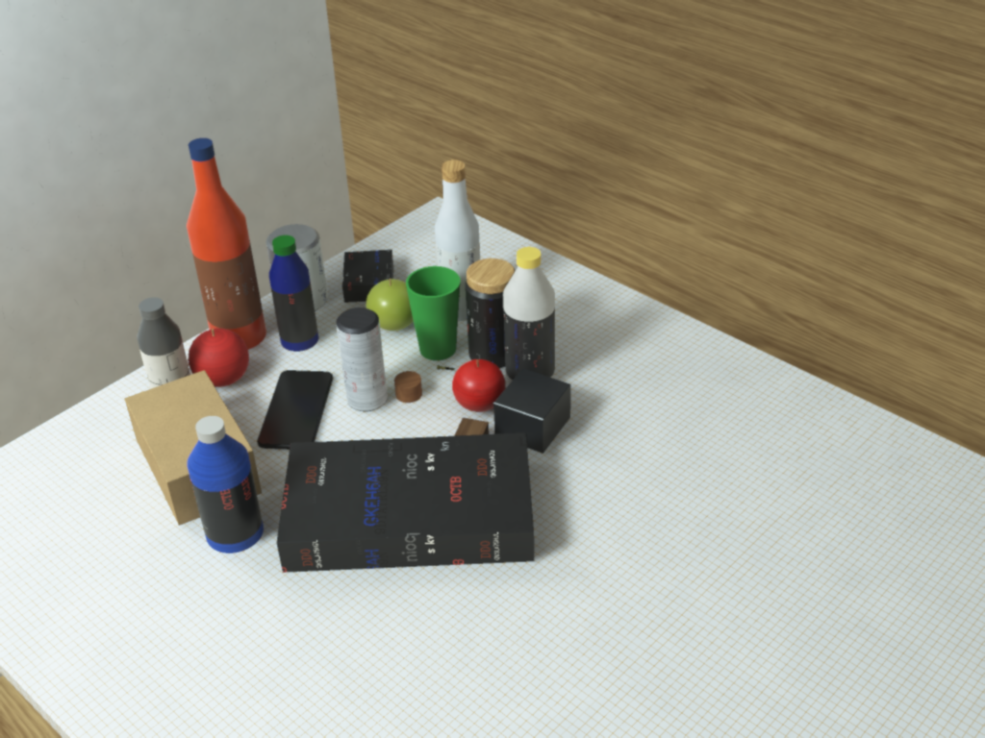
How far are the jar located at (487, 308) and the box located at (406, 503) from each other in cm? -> about 31 cm
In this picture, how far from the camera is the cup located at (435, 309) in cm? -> about 160 cm
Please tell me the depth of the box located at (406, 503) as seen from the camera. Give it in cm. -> about 139 cm
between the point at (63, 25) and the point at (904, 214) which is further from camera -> the point at (904, 214)
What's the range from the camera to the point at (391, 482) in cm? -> about 141 cm
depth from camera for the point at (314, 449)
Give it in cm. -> about 146 cm
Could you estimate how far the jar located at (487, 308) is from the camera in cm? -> about 158 cm
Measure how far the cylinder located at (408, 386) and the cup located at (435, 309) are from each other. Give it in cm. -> about 11 cm
